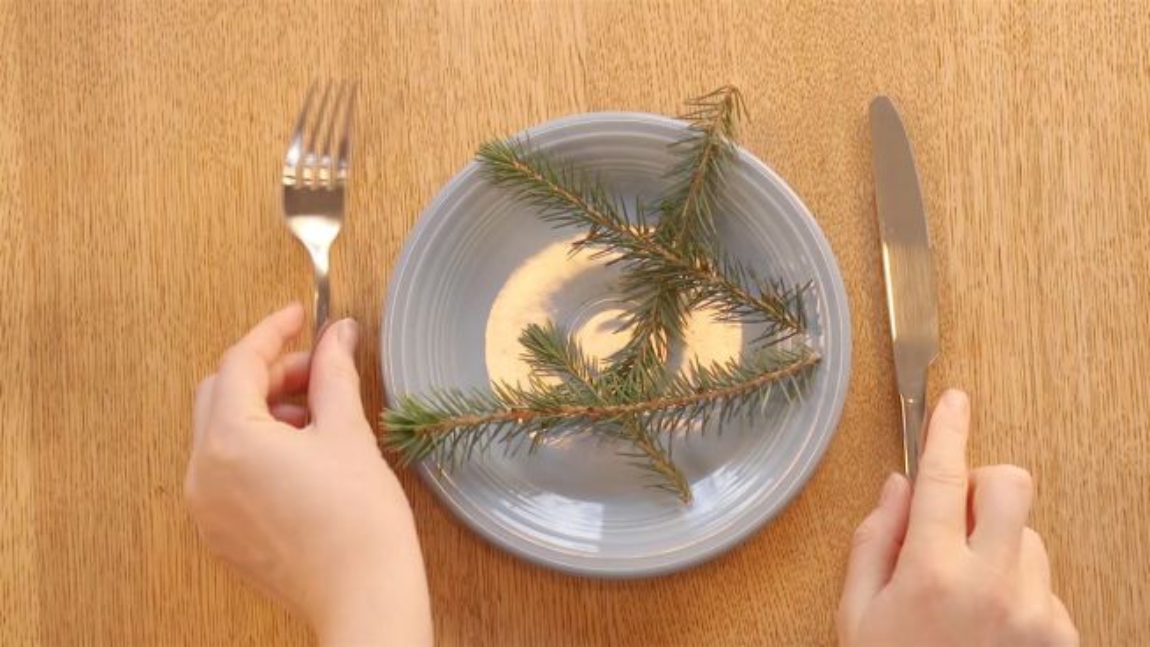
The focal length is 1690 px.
Prompt: Tell me how far into the scene the surface at (322, 310) sits, measured from the camera. Give it in centimeters. Tell me briefly.
Response: It's roughly 67 cm from the lens.

Prompt: Is the fork at pixel (319, 180) in excess of 90 cm from the lens? Write 1 for yes and 0 for no.
Response: 0

Prompt: Quick one: depth of the knife at pixel (906, 269), in centimeters? Tell me briefly.
Response: Somewhere near 68 cm.

Prompt: Find the depth of the small pine sprig at pixel (588, 405). Give it in centimeters. Tell me briefly.
Response: 64 cm, roughly.

Prompt: Distance from camera to the surface at (252, 276): does it exceed 200 cm? Write 1 for yes and 0 for no.
Response: 0

Prompt: Say the depth of the ceramic plate at pixel (538, 282). Give it in centimeters. Tell me briefly.
Response: I'd estimate 69 cm.

Prompt: From the camera, how far is the surface at (895, 21), in centimeters? Tell me briefly.
Response: 70 cm from the camera.

